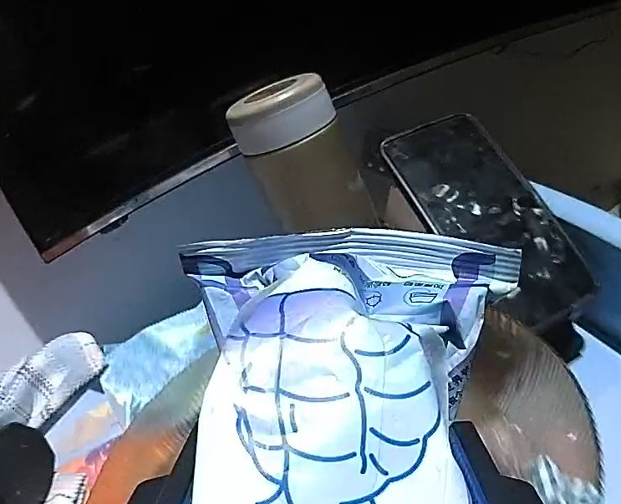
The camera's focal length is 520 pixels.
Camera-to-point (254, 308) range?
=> approximately 0.104 metres
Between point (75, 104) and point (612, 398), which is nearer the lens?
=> point (612, 398)
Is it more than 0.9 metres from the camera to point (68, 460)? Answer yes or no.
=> no
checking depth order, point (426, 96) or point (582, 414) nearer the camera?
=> point (582, 414)
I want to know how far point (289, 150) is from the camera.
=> approximately 0.323 metres
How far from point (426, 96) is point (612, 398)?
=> approximately 0.373 metres
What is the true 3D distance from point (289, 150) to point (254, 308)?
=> approximately 0.232 metres
